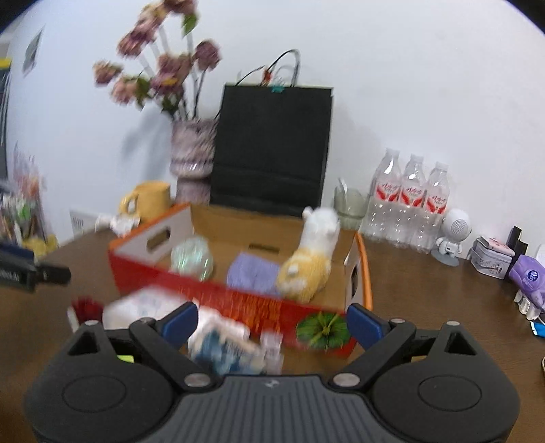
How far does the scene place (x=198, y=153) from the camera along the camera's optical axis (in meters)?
0.575

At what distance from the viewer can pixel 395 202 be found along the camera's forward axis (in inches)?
21.08

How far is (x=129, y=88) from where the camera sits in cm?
43.4

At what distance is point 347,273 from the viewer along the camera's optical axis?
412 millimetres

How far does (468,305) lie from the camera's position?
0.370 metres

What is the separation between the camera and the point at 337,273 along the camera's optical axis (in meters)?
0.436

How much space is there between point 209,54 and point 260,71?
0.155 meters

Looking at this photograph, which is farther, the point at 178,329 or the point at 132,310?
the point at 132,310

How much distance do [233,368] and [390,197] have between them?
497 millimetres

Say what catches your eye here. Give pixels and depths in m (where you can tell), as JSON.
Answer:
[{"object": "pale green crumpled bag", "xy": [192, 259], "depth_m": 0.325}, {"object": "glass", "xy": [349, 204]}, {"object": "purple cloth", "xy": [252, 273], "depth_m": 0.378}]

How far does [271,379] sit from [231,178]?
0.554 metres

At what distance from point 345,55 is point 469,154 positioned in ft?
1.299

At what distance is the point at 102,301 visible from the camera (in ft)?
0.984

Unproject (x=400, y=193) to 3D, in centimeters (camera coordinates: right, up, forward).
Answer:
(29.4, 12.2, 52.5)

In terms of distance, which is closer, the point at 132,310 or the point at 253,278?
the point at 132,310

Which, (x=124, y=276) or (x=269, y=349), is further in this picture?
(x=124, y=276)

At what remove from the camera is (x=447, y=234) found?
0.515 m

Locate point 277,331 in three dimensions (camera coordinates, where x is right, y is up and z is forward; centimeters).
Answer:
(0.4, -9.3, 26.6)
